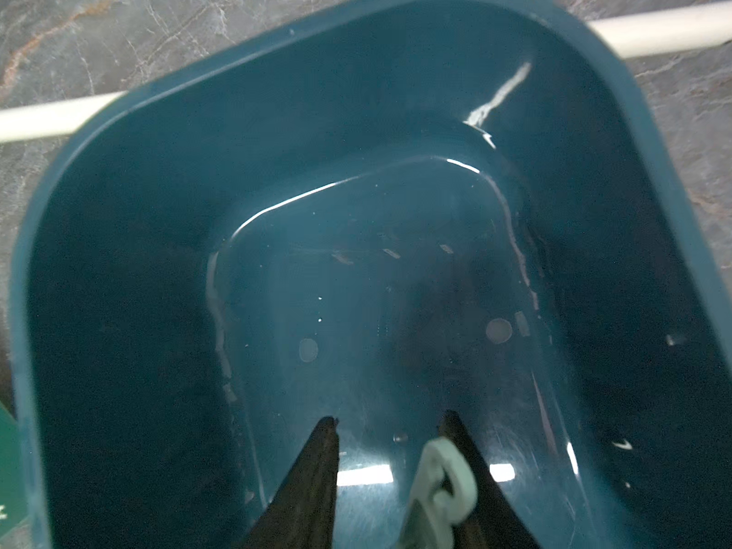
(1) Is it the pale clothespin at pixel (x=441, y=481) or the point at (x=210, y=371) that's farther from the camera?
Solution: the point at (x=210, y=371)
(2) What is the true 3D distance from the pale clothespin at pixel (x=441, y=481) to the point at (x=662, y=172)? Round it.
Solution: 3 inches
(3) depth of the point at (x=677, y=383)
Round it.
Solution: 3 inches
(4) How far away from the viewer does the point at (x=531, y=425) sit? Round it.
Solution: 5 inches
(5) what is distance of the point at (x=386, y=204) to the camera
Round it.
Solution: 5 inches
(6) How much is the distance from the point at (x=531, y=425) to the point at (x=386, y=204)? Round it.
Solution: 4 inches
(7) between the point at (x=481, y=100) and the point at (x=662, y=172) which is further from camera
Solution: the point at (x=481, y=100)
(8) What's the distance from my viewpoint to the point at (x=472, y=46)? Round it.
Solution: 3 inches
